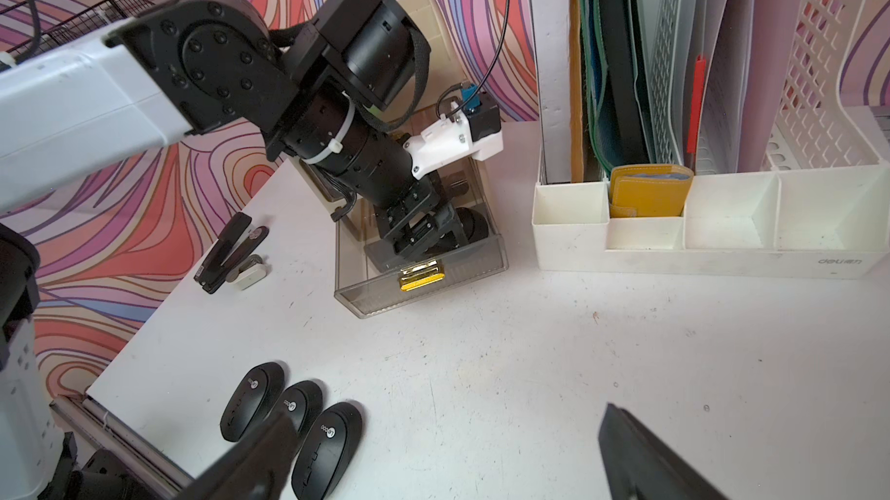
With respect to the gripper, is the gold handle located on the left or on the right?
1. left
2. right
Answer: 1
How far must the jaws travel forward to reach the level of the gold handle?
1. 419 mm
2. 247 mm
Answer: 2
